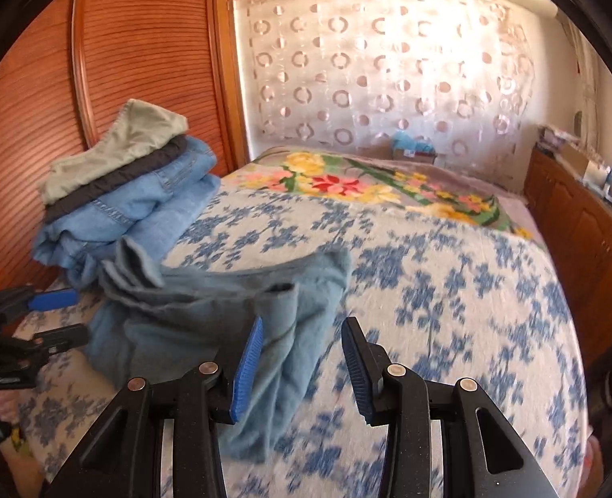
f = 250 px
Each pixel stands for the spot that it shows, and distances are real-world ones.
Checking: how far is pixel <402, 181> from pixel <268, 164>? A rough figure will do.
I'd say 64 centimetres.

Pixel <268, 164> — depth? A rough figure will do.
117 centimetres or so.

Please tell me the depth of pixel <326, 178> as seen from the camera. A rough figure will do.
Looks like 108 centimetres.

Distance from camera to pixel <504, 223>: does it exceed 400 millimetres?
yes

